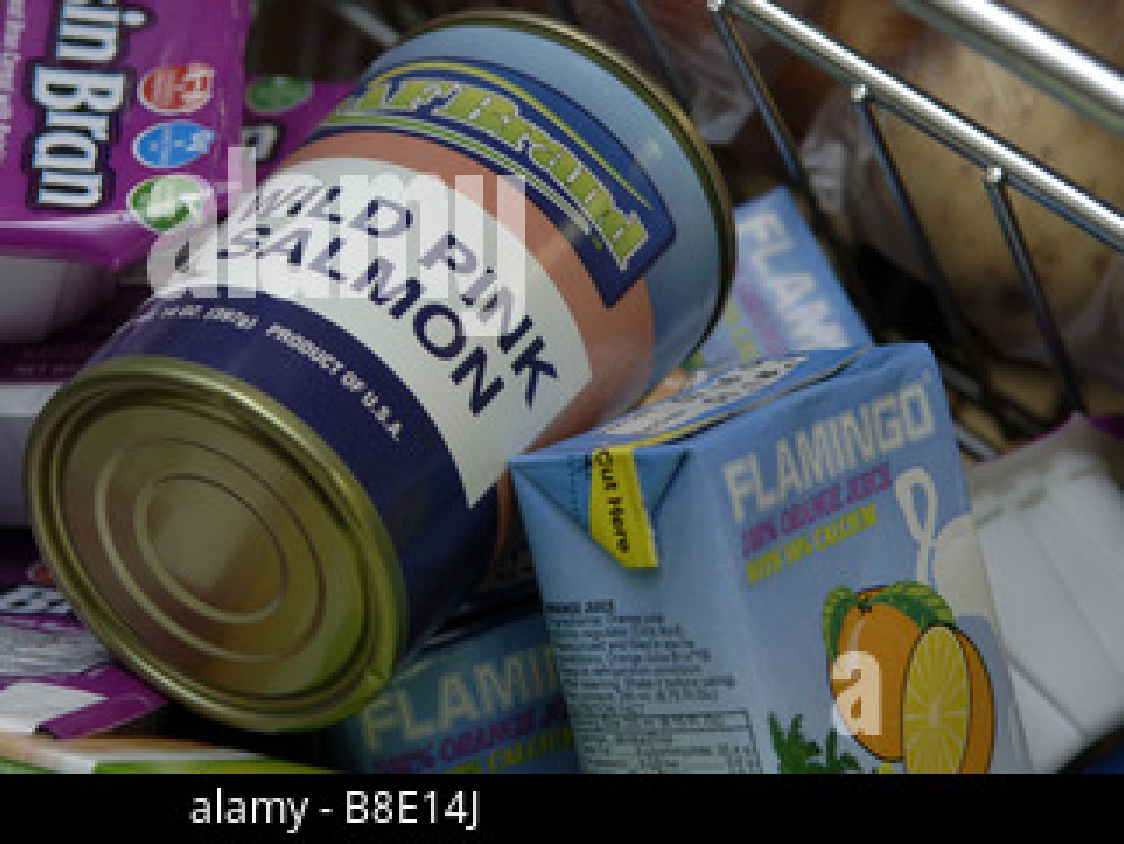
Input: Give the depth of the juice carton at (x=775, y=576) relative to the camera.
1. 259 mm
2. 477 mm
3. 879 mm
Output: 2. 477 mm
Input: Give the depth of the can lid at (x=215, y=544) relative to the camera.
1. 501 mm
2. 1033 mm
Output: 1. 501 mm
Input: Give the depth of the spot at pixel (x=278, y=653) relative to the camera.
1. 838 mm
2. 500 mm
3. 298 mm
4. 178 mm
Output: 2. 500 mm
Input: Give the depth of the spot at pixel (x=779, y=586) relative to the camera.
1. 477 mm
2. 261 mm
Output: 1. 477 mm
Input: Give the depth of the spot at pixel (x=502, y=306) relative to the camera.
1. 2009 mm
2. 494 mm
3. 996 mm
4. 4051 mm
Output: 2. 494 mm
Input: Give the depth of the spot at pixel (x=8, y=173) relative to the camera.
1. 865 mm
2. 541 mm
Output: 2. 541 mm
